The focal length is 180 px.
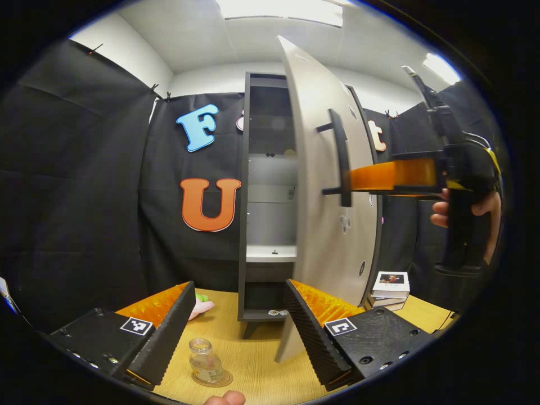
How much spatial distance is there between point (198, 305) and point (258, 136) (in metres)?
0.830

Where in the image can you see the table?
(258, 365)

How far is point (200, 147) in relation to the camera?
98.6cm

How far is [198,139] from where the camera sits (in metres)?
0.989

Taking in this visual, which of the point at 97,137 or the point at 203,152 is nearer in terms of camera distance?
the point at 97,137

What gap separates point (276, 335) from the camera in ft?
1.486

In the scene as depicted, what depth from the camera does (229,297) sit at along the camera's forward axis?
2.521 ft

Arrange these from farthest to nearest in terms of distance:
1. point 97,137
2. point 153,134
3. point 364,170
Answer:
point 153,134 > point 97,137 > point 364,170

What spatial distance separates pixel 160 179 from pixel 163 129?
0.399m

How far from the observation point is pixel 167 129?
0.954 meters

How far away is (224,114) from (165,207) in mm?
785

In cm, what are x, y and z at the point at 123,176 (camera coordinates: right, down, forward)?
(-78.4, -16.6, 72.7)

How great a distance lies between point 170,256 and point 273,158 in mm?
825

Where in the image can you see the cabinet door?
(317, 225)

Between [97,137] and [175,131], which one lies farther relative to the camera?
[175,131]

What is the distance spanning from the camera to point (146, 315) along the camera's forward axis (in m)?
0.068

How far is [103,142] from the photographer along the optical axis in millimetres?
573

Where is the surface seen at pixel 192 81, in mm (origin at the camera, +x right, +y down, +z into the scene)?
(-829, -1625, 1501)

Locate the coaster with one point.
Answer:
(213, 379)

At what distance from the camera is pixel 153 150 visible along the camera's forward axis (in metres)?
0.900
